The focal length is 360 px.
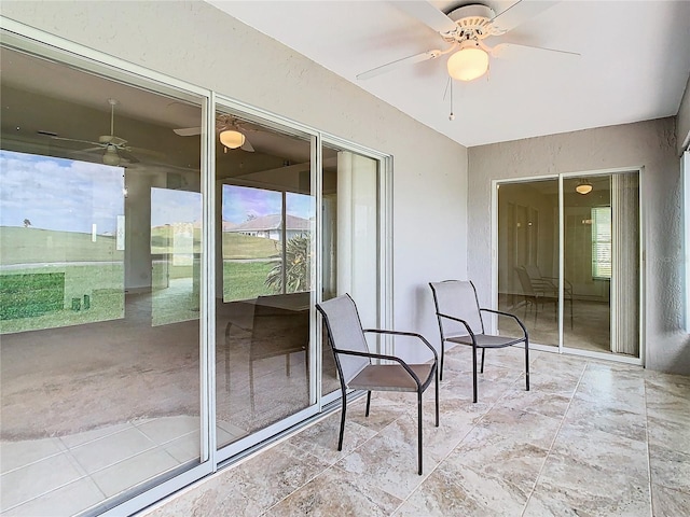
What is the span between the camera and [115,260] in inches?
213

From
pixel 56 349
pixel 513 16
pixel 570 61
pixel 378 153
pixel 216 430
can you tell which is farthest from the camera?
pixel 56 349

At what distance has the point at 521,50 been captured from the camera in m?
2.41

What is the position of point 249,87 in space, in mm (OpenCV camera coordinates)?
(-570, -1022, 2176)

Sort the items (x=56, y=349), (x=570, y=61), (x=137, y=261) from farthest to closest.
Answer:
(x=137, y=261), (x=56, y=349), (x=570, y=61)

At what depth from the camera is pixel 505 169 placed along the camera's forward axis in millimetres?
4648

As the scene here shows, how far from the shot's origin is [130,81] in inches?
71.9

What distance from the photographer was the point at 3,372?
2369 mm

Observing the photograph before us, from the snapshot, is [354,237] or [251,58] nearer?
[251,58]

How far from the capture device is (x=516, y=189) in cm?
472

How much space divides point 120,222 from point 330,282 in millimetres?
4165

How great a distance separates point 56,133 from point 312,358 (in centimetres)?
404

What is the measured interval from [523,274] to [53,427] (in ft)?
16.3

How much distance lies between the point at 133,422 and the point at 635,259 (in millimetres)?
4976

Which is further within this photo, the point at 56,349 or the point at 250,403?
the point at 56,349

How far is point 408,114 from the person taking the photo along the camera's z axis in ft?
12.0

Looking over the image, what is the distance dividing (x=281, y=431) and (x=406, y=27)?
2670mm

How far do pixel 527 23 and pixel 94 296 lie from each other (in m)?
5.80

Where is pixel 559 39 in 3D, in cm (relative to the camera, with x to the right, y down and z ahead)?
(134, -138, 228)

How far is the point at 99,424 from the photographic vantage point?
2.55 m

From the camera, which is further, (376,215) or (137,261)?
(137,261)

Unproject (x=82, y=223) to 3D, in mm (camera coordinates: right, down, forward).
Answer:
(-3663, -489, 5078)

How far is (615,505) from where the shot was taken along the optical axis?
1764mm
